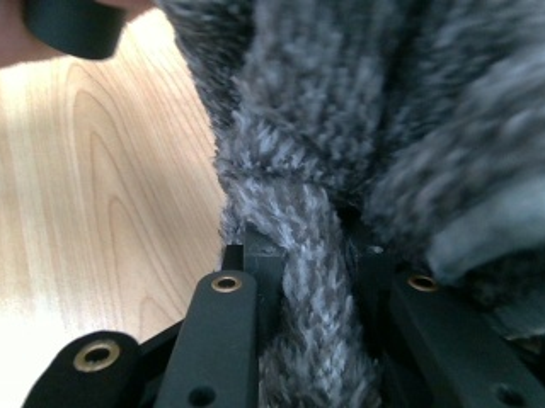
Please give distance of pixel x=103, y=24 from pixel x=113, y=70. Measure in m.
about 0.157 m
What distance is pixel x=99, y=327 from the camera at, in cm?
about 16.0 cm
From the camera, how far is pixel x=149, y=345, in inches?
about 2.6 in
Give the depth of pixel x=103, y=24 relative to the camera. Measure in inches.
about 4.0 in
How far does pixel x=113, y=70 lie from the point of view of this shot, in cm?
about 24.3 cm
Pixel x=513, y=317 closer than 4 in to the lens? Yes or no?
yes
